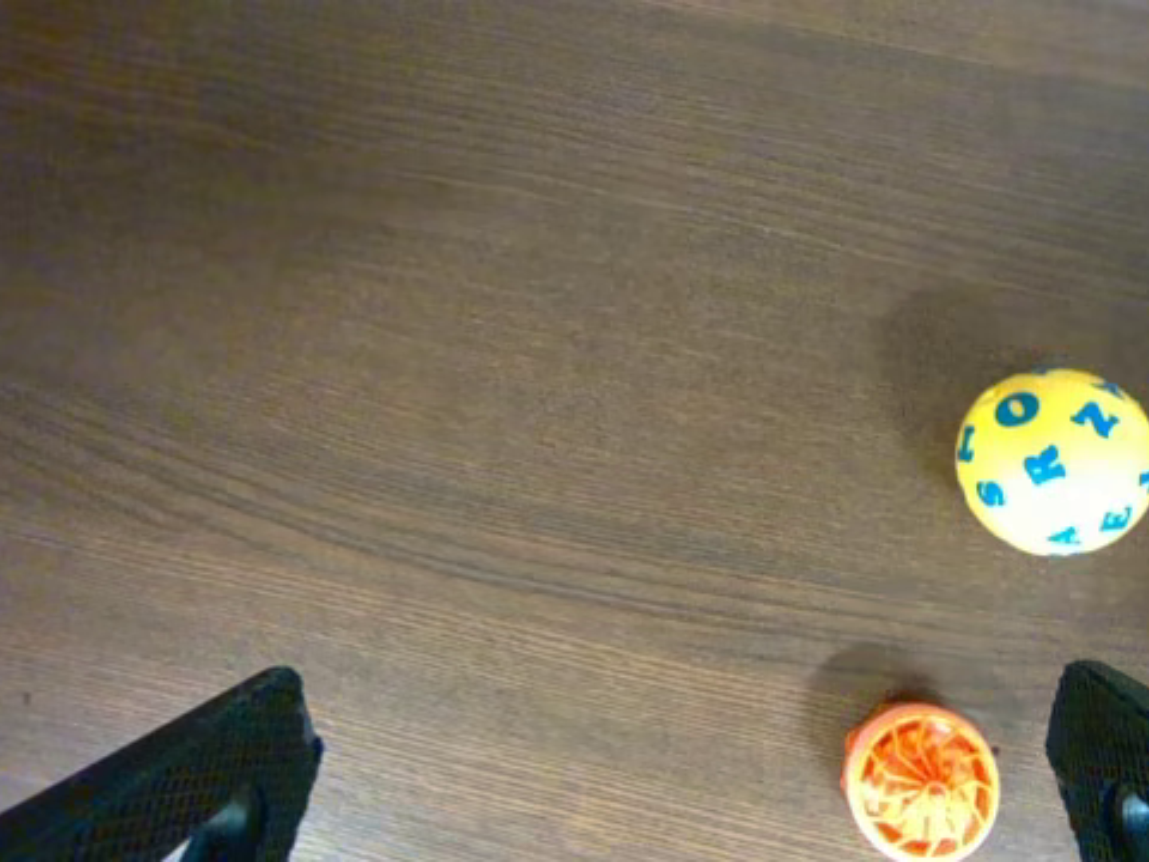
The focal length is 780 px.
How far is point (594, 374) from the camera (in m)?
0.324
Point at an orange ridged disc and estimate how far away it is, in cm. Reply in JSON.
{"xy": [918, 776], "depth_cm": 26.3}
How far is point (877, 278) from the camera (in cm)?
33.0
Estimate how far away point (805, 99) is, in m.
0.348
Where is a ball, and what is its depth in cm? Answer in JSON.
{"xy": [1056, 456], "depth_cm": 24.9}
